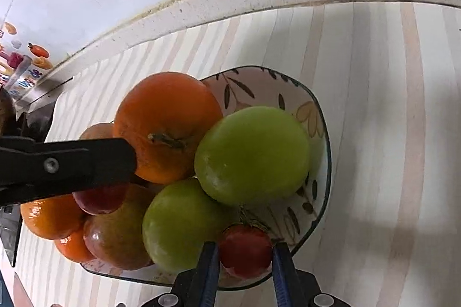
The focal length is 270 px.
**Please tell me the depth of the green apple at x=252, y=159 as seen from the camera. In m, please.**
0.122 m.

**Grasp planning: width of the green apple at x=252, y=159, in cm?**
5.8 cm.

